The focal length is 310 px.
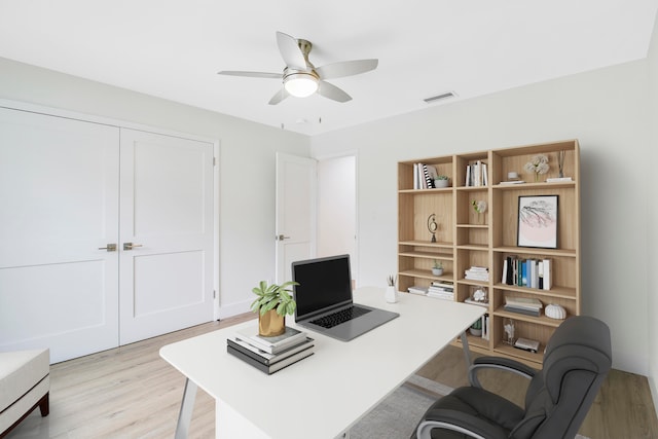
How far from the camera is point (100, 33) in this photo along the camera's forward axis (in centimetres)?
212

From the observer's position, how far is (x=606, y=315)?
2.56 metres

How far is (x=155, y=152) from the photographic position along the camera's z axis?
3240mm

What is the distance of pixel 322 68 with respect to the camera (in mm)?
2070

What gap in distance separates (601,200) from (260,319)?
9.45ft

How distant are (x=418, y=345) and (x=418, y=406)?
39.4 inches

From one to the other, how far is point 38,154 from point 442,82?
3.55 m

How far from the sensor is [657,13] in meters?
1.92

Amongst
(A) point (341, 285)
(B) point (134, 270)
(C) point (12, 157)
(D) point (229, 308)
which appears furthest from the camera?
(D) point (229, 308)

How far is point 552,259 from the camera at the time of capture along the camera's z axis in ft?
9.16

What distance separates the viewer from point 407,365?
1.21m

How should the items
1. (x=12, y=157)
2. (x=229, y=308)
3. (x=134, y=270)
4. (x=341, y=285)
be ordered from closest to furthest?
(x=341, y=285)
(x=12, y=157)
(x=134, y=270)
(x=229, y=308)

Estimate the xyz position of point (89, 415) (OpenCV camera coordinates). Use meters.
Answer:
(-1.53, 1.26, 2.01)

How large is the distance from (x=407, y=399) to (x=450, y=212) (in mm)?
1991

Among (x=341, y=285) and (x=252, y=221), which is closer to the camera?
(x=341, y=285)

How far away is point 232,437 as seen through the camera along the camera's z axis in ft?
3.80

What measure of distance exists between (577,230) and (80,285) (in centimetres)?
416

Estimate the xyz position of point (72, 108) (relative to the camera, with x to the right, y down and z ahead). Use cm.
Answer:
(-226, -98, 276)

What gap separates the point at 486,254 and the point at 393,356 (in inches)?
90.8

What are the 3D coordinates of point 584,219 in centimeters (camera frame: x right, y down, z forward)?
(215, 0, 263)

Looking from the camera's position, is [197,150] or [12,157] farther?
[197,150]

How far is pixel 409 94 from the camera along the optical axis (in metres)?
3.19

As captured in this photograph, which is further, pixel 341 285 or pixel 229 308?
pixel 229 308
